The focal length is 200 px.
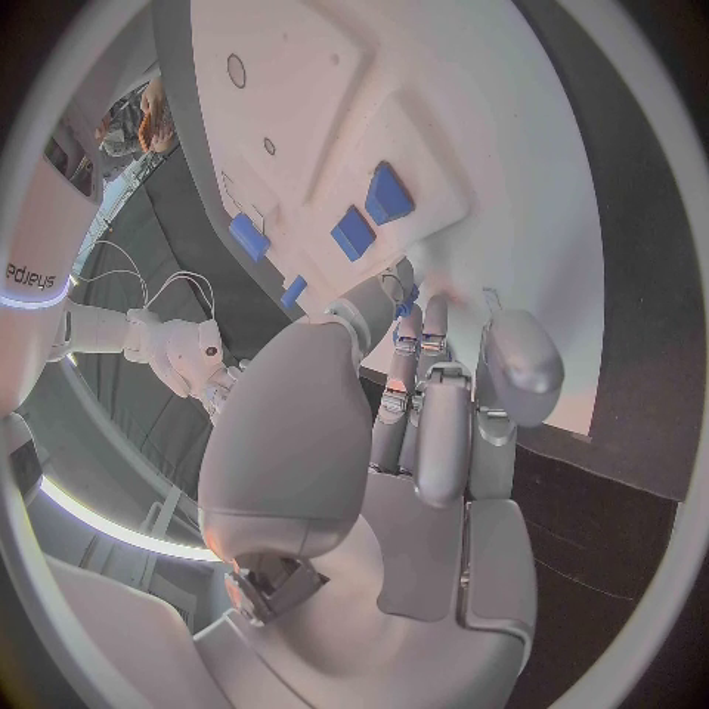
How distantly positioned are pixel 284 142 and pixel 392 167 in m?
0.083

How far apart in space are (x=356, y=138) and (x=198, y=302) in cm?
124.9

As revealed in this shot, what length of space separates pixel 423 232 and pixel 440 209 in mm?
17

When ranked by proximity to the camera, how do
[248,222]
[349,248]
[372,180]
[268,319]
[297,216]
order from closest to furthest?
[372,180] < [349,248] < [297,216] < [248,222] < [268,319]

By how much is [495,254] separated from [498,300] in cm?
2.5

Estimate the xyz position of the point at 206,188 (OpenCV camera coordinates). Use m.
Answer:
(-0.340, -0.300, 0.313)

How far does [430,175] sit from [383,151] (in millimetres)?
24

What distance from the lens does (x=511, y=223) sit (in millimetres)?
63

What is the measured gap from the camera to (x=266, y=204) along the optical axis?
17.3 cm

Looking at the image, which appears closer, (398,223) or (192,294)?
(398,223)

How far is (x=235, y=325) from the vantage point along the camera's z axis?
960 mm

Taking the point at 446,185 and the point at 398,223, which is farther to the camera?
the point at 398,223

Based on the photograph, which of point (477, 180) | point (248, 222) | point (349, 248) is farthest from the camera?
point (248, 222)

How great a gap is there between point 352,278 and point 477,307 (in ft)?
0.383

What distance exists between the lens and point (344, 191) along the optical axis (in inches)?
4.28

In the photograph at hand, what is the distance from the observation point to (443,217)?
0.266 ft

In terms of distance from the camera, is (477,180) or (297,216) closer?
(477,180)

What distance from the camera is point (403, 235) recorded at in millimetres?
105

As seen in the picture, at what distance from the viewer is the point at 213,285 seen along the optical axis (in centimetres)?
80.5

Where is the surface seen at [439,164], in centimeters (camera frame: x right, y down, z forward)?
(3.4, -6.4, 6.6)

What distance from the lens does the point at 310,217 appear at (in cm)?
16.2

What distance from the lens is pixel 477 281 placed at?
0.322 feet

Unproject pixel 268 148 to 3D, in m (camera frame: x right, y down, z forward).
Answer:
(-0.069, -0.127, 0.114)
